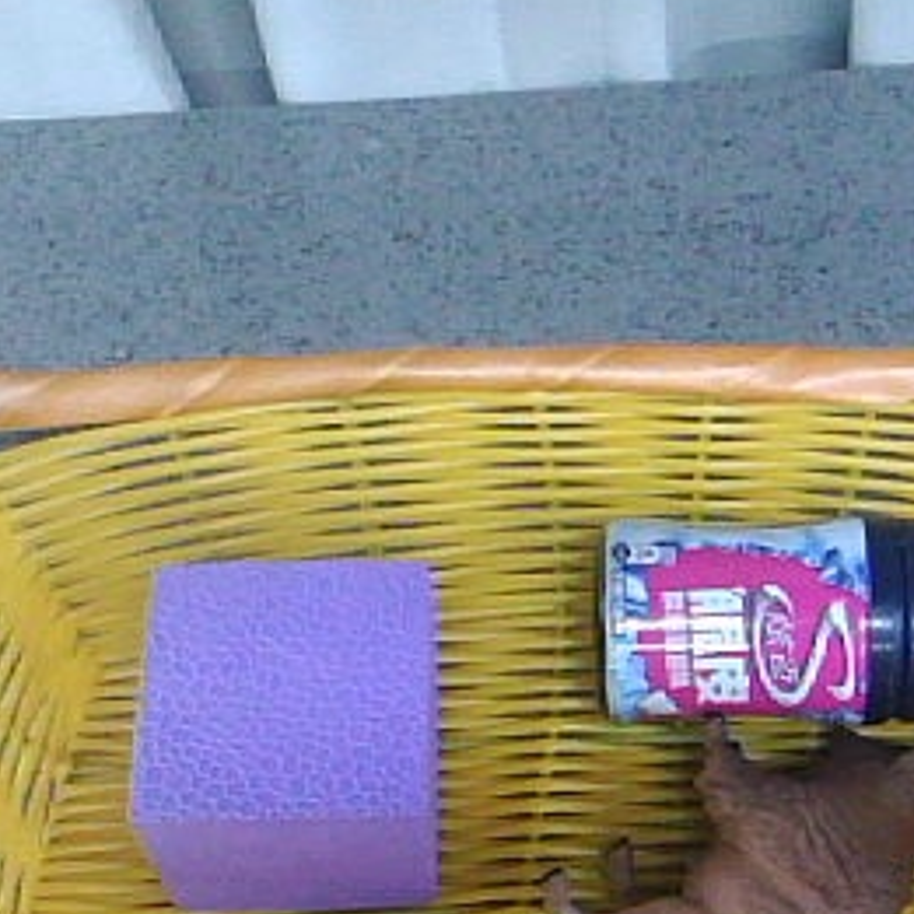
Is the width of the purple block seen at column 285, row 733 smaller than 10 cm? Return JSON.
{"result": true}
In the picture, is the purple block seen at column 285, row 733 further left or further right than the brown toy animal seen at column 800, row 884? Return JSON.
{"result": "left"}
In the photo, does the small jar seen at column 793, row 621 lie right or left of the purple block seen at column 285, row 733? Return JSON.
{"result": "right"}
